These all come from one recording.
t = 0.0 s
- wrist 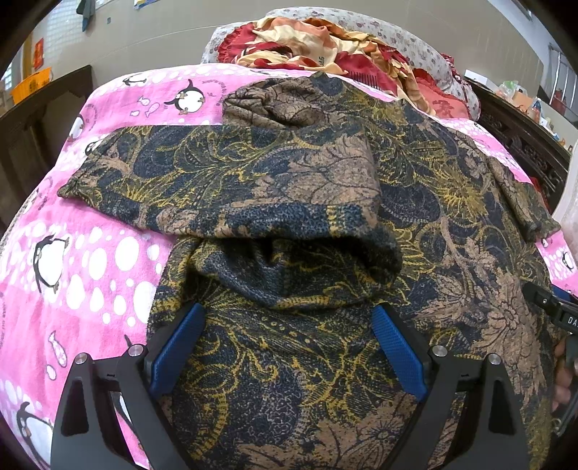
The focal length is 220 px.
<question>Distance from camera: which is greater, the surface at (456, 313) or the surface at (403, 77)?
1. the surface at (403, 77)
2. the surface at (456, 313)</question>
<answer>1</answer>
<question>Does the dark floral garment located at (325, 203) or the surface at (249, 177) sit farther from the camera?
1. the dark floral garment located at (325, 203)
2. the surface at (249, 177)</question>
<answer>2</answer>
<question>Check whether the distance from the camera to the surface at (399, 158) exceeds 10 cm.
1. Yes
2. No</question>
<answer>1</answer>
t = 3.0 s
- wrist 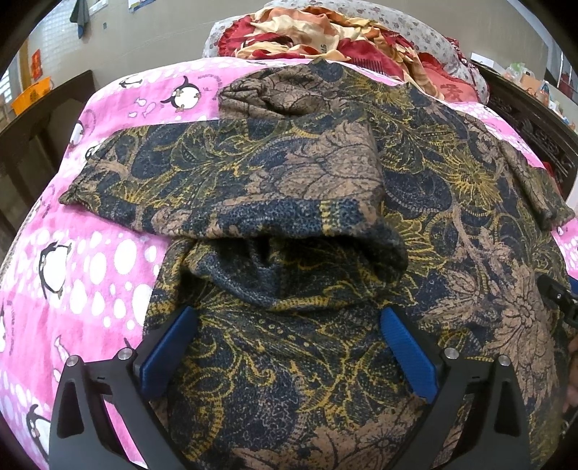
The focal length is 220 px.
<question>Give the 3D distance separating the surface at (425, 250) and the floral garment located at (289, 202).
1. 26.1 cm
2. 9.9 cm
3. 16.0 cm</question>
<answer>2</answer>
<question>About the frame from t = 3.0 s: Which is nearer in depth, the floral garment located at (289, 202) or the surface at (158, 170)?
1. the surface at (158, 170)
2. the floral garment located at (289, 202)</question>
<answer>2</answer>
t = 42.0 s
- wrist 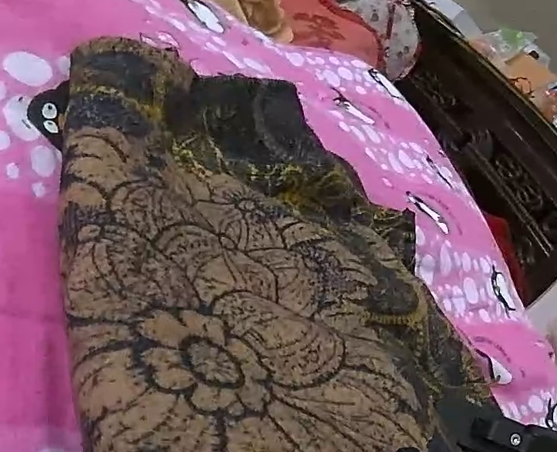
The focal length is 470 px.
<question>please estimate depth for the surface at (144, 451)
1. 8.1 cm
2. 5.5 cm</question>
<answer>1</answer>
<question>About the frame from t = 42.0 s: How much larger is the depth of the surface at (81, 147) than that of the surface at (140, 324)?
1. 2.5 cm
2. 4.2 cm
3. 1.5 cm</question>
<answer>1</answer>
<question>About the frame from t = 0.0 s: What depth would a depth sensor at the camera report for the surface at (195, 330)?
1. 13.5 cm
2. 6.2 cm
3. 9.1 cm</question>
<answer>3</answer>
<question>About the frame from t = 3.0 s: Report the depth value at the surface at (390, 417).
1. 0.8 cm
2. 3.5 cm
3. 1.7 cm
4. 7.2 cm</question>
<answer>4</answer>
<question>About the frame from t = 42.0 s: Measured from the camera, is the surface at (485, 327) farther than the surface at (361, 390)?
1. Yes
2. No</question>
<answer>1</answer>
